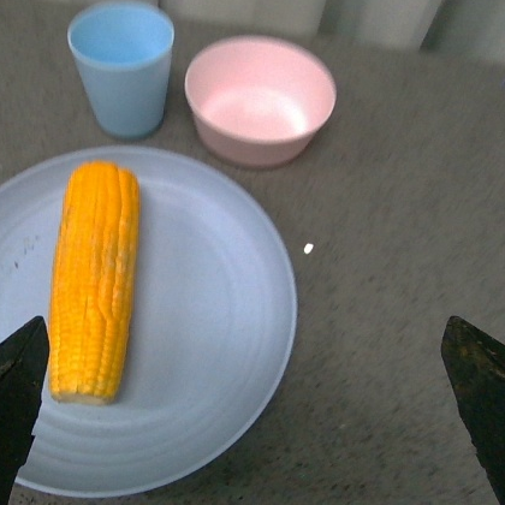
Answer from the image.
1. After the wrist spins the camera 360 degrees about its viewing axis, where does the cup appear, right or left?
left
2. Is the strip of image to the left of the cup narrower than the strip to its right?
yes
